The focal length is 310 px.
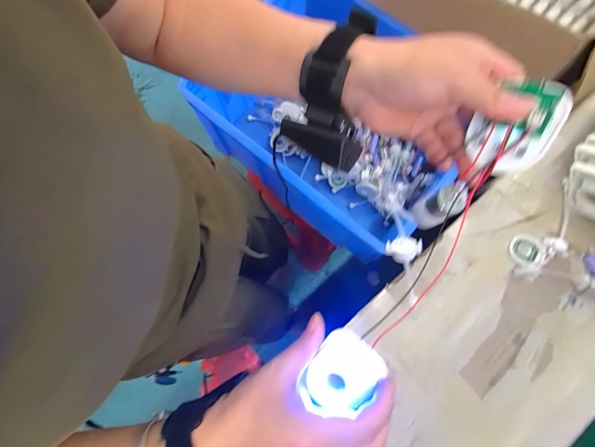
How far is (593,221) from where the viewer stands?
531 millimetres

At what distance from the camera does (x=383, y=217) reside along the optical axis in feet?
2.533

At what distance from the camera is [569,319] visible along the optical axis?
51.3 centimetres

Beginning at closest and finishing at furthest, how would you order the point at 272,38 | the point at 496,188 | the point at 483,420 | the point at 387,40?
1. the point at 387,40
2. the point at 272,38
3. the point at 483,420
4. the point at 496,188

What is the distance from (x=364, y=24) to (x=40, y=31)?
0.181 metres

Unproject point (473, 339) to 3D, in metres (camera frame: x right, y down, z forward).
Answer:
(0.290, 0.191, 0.517)

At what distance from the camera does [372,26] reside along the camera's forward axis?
0.685ft

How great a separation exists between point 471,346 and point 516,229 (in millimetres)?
214

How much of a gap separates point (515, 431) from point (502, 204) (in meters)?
0.356

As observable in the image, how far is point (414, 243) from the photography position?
394 millimetres

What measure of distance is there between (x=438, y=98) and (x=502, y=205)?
44.8 centimetres

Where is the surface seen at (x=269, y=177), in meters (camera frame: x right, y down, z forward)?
(-0.052, -0.086, 0.594)

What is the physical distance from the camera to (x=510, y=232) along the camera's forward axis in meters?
0.543

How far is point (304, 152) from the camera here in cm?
79.5

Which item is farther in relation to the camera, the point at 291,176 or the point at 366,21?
the point at 291,176

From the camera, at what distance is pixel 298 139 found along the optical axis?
272 mm

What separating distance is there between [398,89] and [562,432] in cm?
58.3

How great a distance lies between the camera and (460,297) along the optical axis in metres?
0.527

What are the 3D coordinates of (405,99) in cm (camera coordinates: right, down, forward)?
(7.2, -8.2, 20.9)

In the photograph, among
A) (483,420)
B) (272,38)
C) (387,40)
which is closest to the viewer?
(387,40)

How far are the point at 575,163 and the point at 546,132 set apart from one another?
44.6cm

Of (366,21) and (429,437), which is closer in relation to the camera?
(366,21)

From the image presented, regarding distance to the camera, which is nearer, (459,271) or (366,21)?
(366,21)
